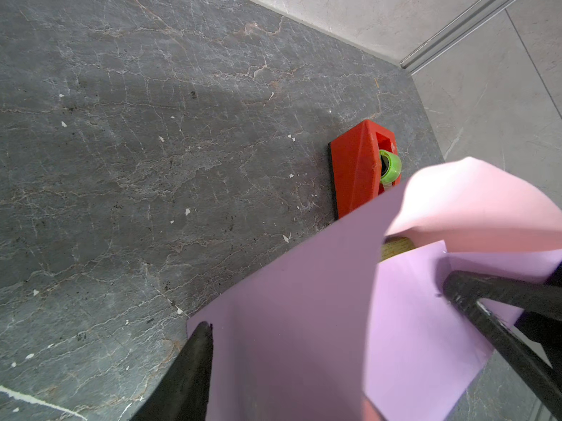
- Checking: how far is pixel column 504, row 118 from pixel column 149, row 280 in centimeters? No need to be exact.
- About 74cm, straight-line.
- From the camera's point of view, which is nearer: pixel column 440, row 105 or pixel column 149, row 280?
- Pixel column 149, row 280 is in front.
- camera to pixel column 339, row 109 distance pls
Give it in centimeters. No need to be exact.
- I'd estimate 40cm.
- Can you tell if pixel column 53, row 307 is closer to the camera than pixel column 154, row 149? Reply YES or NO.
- YES
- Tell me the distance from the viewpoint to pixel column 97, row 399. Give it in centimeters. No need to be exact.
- I'd say 15cm.
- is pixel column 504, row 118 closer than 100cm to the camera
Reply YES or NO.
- YES
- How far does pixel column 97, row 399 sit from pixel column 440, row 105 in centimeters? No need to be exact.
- approx 80cm
